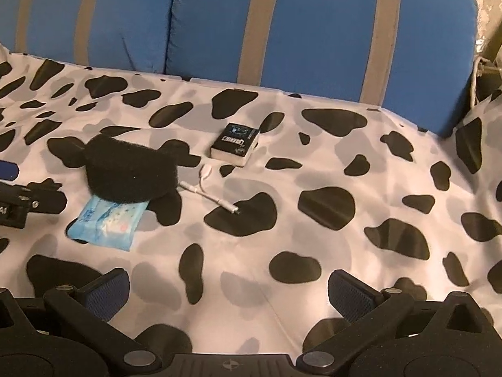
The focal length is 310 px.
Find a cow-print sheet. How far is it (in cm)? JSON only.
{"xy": [346, 186], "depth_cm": 37.2}
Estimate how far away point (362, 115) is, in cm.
46.2
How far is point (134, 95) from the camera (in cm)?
52.9
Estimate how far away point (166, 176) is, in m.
0.331
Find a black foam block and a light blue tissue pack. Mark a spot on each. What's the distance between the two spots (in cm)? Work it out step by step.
Black foam block: pixel (124, 173), depth ≈ 31.5 cm
Light blue tissue pack: pixel (108, 224), depth ≈ 30.4 cm
Gap in the image plane ≈ 5.6 cm
Depth gap = 31.5 - 30.4 = 1.1 cm
Total distance = √(gap in the image plane² + depth gap²) = √(5.6² + 1.1²) = 5.7 cm
